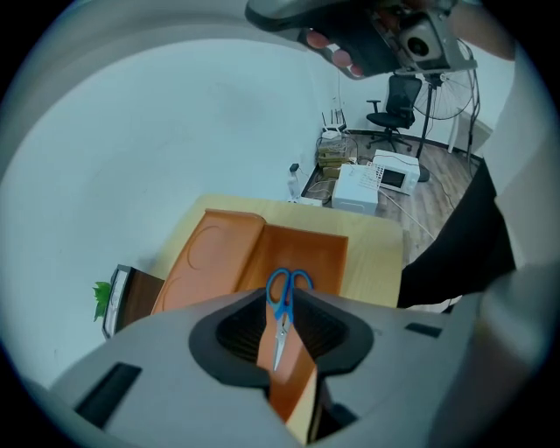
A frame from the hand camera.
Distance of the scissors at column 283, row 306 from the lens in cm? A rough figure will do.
Close to 18 centimeters.
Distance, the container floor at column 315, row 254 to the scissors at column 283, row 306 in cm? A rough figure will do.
Just about 10 centimeters.
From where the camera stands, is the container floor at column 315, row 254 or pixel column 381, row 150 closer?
The nearer one is the container floor at column 315, row 254.
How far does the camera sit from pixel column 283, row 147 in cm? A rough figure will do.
Roughly 90 centimeters.
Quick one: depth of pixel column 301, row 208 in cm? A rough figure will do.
Estimated at 30 centimeters.
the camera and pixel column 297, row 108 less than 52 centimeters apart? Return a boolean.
false
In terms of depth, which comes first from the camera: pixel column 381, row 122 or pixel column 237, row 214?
Pixel column 237, row 214 is closer to the camera.
